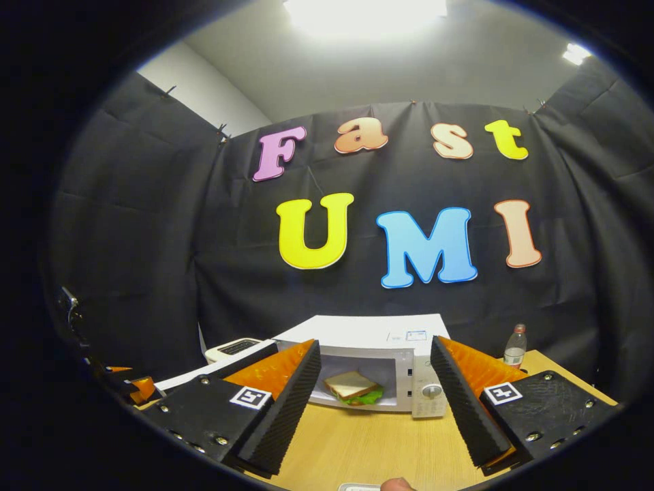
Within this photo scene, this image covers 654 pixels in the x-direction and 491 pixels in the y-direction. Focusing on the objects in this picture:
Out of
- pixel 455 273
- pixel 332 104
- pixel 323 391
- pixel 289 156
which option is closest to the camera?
pixel 323 391

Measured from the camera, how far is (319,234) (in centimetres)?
83.3

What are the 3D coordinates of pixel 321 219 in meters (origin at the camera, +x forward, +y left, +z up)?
(0.841, 0.021, 0.111)

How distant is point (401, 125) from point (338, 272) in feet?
2.61

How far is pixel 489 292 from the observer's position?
23.51 inches

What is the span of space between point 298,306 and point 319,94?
8.184 ft

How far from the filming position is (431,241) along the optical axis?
70.4cm

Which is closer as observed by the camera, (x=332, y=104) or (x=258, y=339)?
(x=258, y=339)

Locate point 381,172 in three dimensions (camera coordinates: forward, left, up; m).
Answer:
(0.809, -0.205, 0.331)

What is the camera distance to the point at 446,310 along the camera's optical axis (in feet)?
2.12

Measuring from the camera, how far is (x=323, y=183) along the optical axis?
34.50 inches

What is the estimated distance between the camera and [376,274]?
0.75 metres

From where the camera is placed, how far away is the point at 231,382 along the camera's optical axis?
3.39 inches

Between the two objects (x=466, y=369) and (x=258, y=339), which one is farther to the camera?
(x=258, y=339)

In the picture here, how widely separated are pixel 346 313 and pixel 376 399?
0.39 meters

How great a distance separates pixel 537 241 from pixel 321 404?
0.99 metres

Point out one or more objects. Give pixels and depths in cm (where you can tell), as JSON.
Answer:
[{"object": "microwave", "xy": [370, 368]}, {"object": "sandwich", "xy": [351, 387], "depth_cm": 45.1}, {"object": "worktop", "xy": [370, 443]}]

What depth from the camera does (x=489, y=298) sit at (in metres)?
0.59
